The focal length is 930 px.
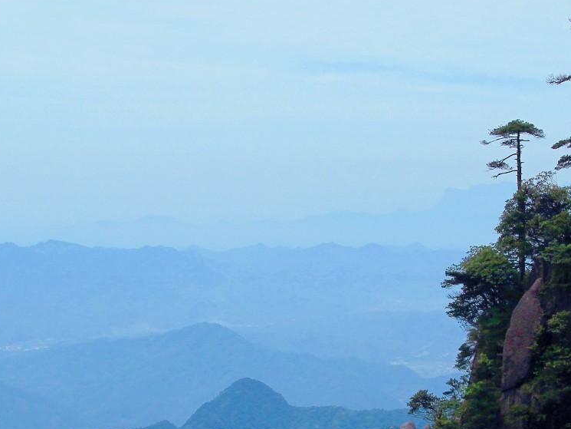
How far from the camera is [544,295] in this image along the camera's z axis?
30.4 metres

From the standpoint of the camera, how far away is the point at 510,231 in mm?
33565

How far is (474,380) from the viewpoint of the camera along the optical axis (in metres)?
34.0

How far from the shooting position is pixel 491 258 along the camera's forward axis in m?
34.2

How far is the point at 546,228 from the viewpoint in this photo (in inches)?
1218

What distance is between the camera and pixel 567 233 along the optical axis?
30579 millimetres

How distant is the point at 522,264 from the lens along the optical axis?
34066mm

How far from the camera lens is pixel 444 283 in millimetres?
34449

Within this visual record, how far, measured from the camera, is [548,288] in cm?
3038
